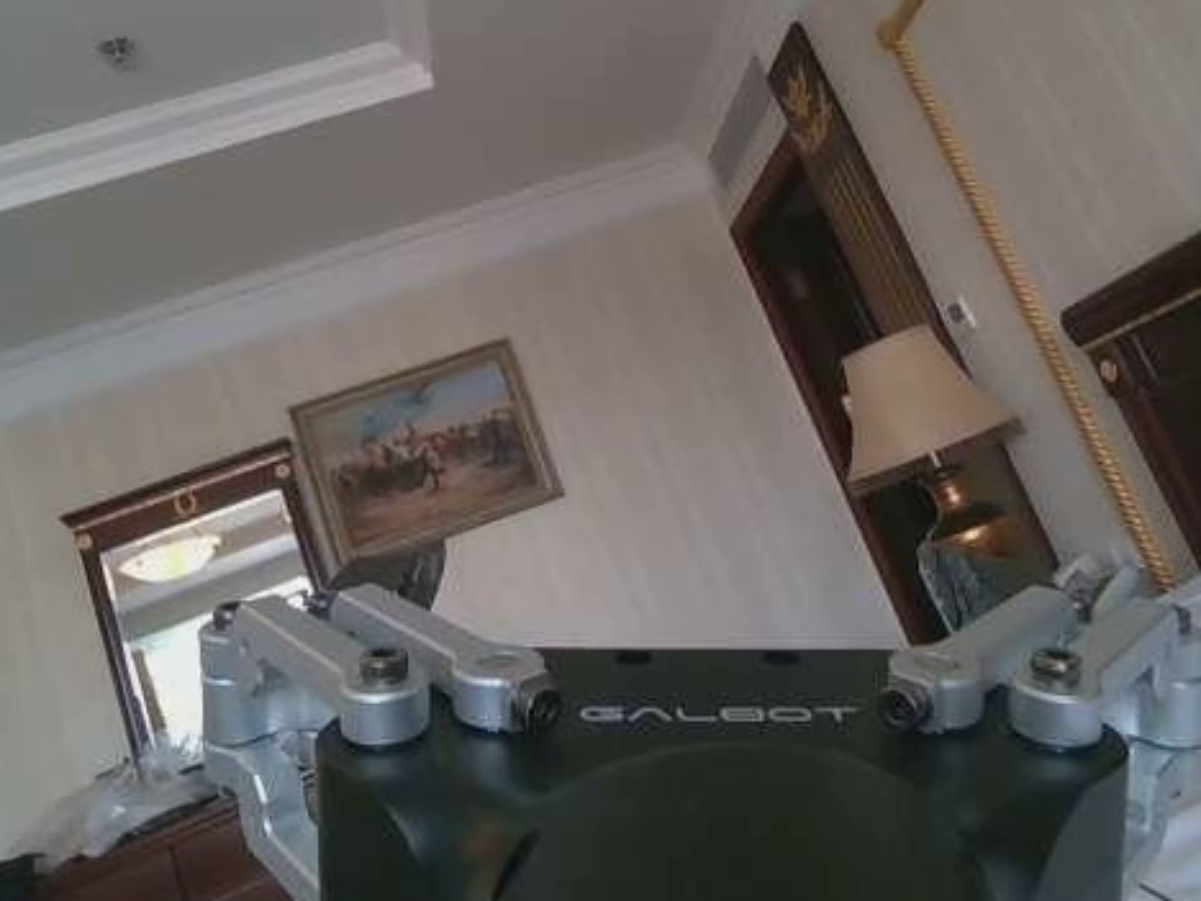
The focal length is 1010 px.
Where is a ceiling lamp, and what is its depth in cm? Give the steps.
Pixel: (180, 555)
Opposite edges: (129, 575), (217, 546)
Size in pixels = sqrt((217 - 129)^2 + (575 - 546)^2) = 93 px
Actual size: about 28.8 cm
Distance = focal length * actual size / size in pixels = 1010 * 28.8 / 93 = 312.8 cm
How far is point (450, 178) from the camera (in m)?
3.483
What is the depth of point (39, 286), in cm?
307.6
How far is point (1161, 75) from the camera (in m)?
1.674
